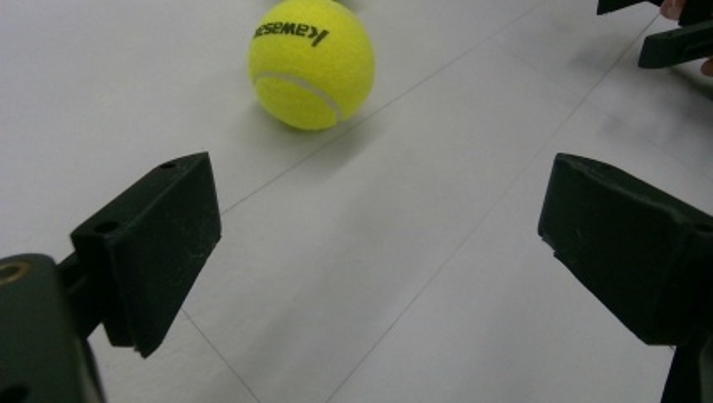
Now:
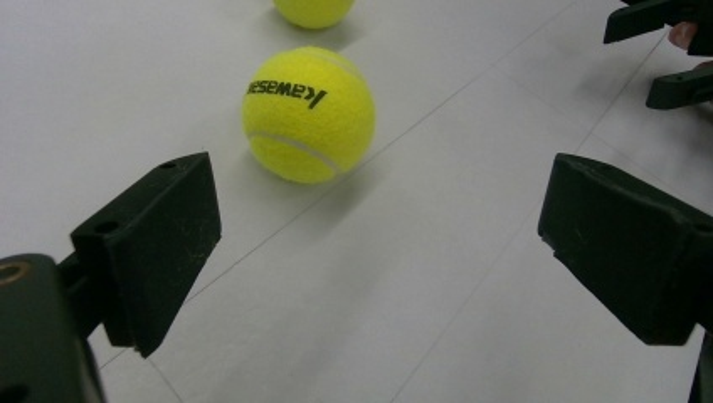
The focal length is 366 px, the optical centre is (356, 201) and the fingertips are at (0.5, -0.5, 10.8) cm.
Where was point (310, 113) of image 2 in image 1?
[313, 51]
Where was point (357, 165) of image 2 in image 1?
[358, 116]
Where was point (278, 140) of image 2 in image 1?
[283, 78]
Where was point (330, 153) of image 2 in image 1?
[332, 92]
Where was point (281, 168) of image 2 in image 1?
[285, 110]
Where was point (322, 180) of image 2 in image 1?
[324, 126]
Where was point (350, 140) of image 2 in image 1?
[351, 80]
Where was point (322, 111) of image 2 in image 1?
[324, 49]
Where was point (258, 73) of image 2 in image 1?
[263, 19]
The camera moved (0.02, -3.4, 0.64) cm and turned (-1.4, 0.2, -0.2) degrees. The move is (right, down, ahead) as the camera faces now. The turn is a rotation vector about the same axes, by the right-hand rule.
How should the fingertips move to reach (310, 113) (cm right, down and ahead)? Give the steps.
Match in image 1: (313, 51)
Lens distortion: small
With the camera's turn undone = (313, 51) rotated by (1.4, -0.2, 0.2) degrees = (312, 40)
Disparity in y = 40 - 113 = -73 px
Pixels from centre = 40 - 201 = -161 px
Depth = (focal length × move down - pixels from centre × move ahead) / disparity = (366 × (-3.4) - (-161) × 0.64) / (-73) = (-1244.4 - (-103.04)) / (-73) = -1141.36 / (-73) = 15.6 cm
Right of the camera = (x - centre x) × depth / focal length = (310 - 356) × 15.6 / 366 = -2.0 cm
Down from the camera = (y - centre y) × depth / focal length = (113 - 201) × 15.6 / 366 = -3.8 cm
Offset = (right, down, depth) - fingertips = (-2.0, -3.8, 15.6) - (0.5, -0.5, 10.8) = (-2.5, -3.3, 4.8) cm
Between the fingers? no
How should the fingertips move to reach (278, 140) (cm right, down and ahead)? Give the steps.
Match in image 1: (283, 78)
Lens distortion: small
With the camera's turn undone = (283, 78) rotated by (1.4, -0.2, 0.2) degrees = (281, 68)
Disparity in y = 68 - 140 = -72 px
Pixels from centre = 68 - 201 = -133 px
Depth = (focal length × move down - pixels from centre × move ahead) / disparity = (366 × (-3.4) - (-133) × 0.64) / (-72) = (-1244.4 - (-85.12)) / (-72) = -1159.28 / (-72) = 16.1 cm
Right of the camera = (x - centre x) × depth / focal length = (278 - 356) × 16.1 / 366 = -3.4 cm
Down from the camera = (y - centre y) × depth / focal length = (140 - 201) × 16.1 / 366 = -2.7 cm
Offset = (right, down, depth) - fingertips = (-3.4, -2.7, 16.1) - (0.5, -0.5, 10.8) = (-3.9, -2.2, 5.3) cm
Between the fingers? no
